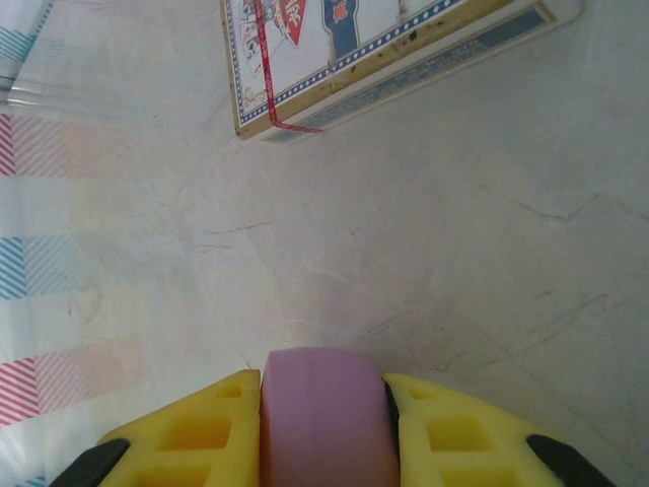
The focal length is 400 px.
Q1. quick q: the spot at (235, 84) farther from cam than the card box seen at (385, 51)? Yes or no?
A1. yes

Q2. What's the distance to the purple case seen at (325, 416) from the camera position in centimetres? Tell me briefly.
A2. That's 7.2 centimetres.

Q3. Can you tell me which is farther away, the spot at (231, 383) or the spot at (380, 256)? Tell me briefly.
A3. The spot at (380, 256) lies farther out.

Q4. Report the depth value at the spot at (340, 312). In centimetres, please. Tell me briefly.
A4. Roughly 12.3 centimetres from the viewpoint.

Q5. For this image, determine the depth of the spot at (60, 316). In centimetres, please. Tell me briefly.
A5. Maybe 39.6 centimetres.

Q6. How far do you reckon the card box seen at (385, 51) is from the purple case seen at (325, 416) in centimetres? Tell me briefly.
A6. My estimate is 7.4 centimetres.

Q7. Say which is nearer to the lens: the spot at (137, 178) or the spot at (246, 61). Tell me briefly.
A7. Looks like the spot at (246, 61).

